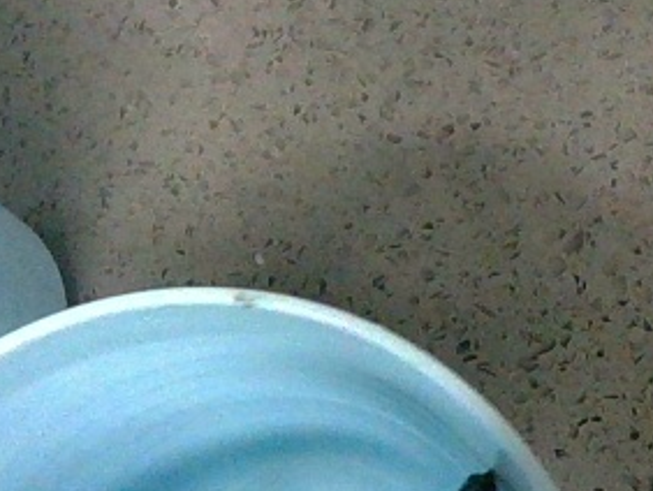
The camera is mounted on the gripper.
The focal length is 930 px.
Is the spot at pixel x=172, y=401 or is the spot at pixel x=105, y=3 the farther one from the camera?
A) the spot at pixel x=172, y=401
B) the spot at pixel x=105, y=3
B)
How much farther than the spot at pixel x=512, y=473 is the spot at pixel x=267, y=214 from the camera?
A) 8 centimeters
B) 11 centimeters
B)
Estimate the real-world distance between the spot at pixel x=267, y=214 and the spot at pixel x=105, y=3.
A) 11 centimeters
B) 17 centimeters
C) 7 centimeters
C)
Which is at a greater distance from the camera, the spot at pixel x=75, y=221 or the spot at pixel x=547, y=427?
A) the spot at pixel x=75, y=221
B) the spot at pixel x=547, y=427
A)
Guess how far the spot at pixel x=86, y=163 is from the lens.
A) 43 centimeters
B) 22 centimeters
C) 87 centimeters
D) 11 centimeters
B)
